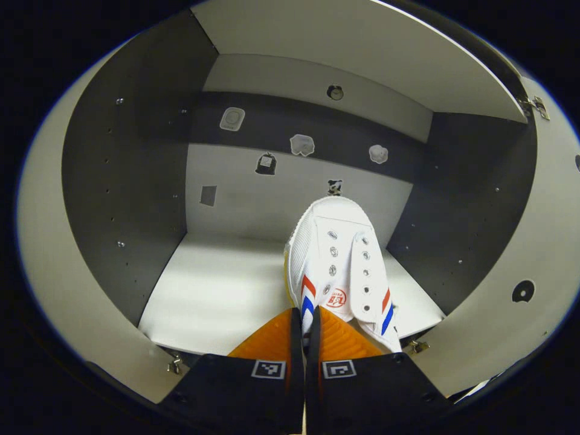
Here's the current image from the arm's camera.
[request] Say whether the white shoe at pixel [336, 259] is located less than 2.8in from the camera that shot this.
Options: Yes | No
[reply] No
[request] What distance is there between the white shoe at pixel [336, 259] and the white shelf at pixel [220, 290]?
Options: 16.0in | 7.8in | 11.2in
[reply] 7.8in
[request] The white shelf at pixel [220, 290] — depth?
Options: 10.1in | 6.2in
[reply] 10.1in
